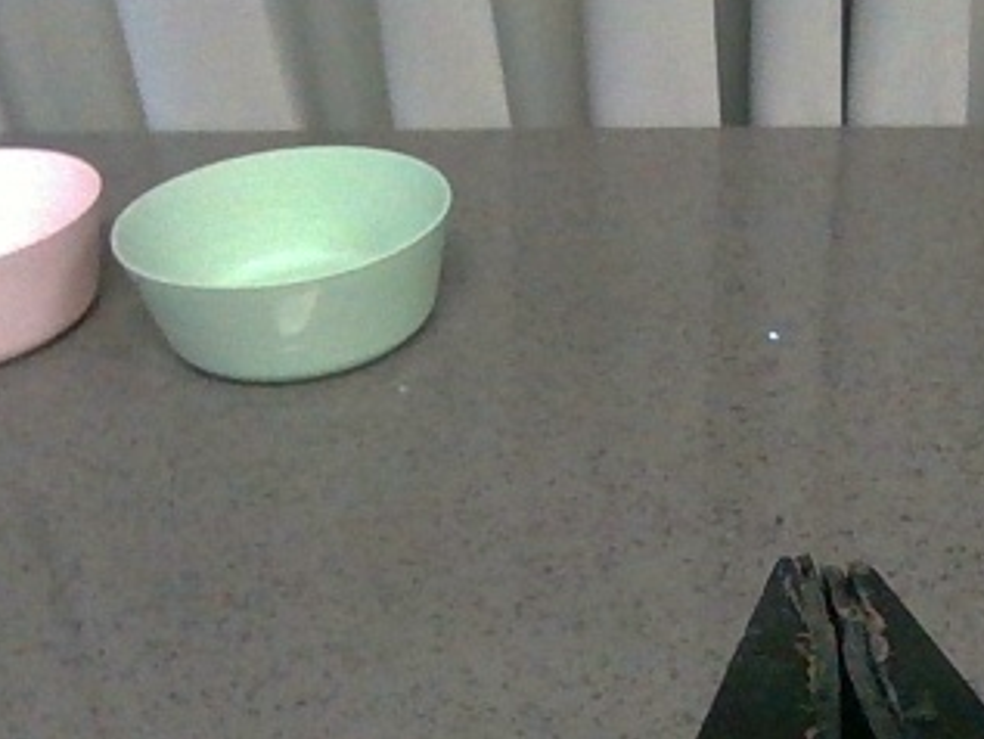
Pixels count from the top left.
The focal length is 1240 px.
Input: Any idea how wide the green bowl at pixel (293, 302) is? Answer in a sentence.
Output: To grasp the green bowl at pixel (293, 302), the gripper must open about 9.9 cm.
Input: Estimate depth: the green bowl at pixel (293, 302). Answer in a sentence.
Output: The scene depth at the green bowl at pixel (293, 302) is 39.9 cm.
